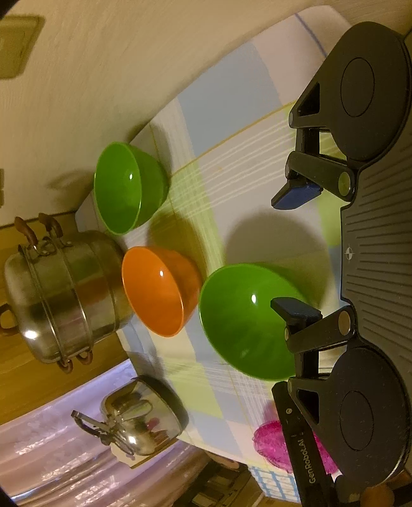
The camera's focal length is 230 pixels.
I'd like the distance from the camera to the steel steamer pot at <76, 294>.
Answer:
about 0.385 meters
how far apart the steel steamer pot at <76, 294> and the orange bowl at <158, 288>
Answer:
about 0.165 meters
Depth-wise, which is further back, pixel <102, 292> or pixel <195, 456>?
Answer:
pixel <195, 456>
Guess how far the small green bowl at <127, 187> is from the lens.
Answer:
about 0.392 meters
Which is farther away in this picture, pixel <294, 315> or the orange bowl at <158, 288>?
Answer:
the orange bowl at <158, 288>
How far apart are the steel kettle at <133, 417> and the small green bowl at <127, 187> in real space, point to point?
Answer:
about 0.501 meters
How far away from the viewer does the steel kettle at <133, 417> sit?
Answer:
about 0.430 meters
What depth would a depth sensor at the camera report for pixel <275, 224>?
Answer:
about 0.281 meters
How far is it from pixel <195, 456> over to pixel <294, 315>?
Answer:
about 2.344 meters
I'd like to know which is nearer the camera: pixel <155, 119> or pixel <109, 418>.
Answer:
pixel <155, 119>
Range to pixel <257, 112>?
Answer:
about 0.250 meters
